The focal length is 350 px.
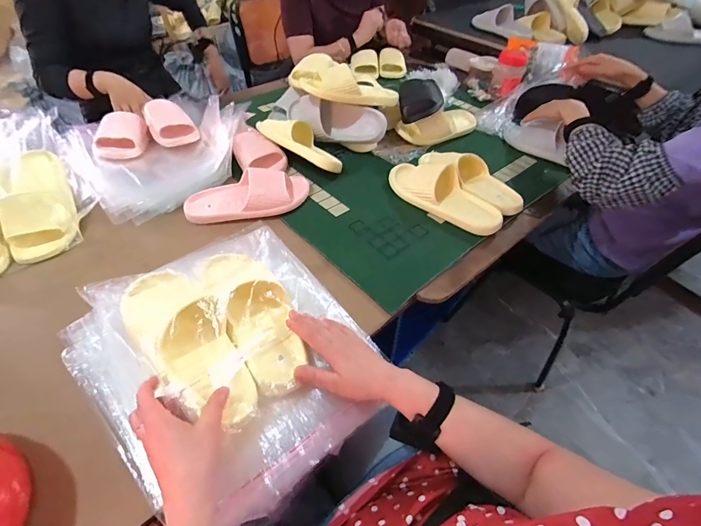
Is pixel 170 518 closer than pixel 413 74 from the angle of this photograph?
Yes

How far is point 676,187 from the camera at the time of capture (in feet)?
2.293

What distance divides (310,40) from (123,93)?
761 mm

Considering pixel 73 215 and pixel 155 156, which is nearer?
pixel 73 215

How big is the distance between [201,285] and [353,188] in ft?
1.430

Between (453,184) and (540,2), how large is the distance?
1262 mm

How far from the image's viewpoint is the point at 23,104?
2124 mm

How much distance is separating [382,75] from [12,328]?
1.290 m

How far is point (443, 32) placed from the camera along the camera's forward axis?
60.91 inches

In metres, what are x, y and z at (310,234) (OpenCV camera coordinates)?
(-0.080, -0.056, 0.716)

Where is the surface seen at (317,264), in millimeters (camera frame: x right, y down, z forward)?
(-60, 3, 662)

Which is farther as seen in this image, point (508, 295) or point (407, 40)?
point (508, 295)

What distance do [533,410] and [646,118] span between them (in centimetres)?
99.3

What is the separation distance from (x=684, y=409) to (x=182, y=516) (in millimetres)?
1676

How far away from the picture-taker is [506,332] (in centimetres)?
133.8

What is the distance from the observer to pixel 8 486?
39.5cm

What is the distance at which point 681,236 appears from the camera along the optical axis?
78.1 centimetres

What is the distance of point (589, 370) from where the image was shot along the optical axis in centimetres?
131.4

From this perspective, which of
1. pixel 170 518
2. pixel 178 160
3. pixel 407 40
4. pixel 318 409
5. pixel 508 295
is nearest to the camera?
pixel 170 518

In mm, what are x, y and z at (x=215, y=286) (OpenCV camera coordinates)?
(-187, 33, 499)

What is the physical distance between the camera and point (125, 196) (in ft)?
2.521

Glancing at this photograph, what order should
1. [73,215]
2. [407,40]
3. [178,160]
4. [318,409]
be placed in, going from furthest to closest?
[407,40]
[178,160]
[73,215]
[318,409]

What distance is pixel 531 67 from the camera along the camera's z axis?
4.275 feet
